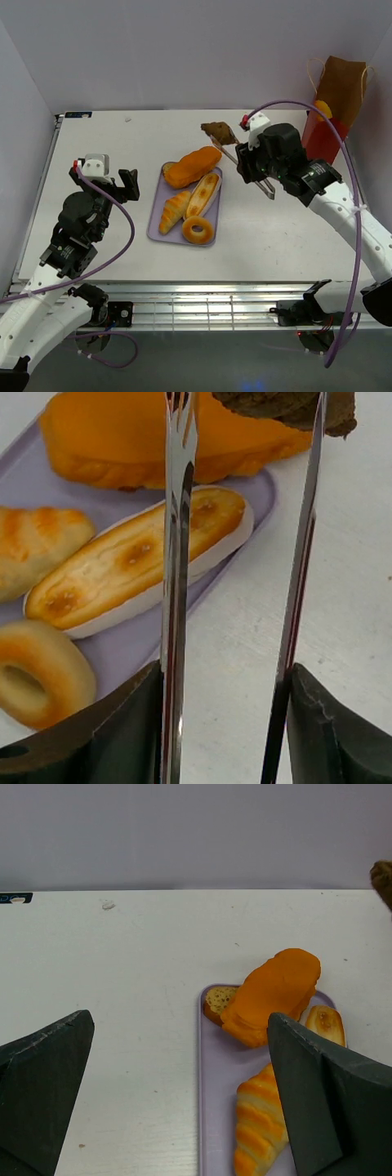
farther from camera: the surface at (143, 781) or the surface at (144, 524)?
The surface at (144, 524), by depth.
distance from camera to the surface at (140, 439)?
Around 363 mm.
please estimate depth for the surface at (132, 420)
Somewhere near 366 mm.
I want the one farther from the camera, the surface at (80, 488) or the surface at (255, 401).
I'd go with the surface at (80, 488).
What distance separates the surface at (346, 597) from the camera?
About 394 mm from the camera.
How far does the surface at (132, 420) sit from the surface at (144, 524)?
approx 81 mm
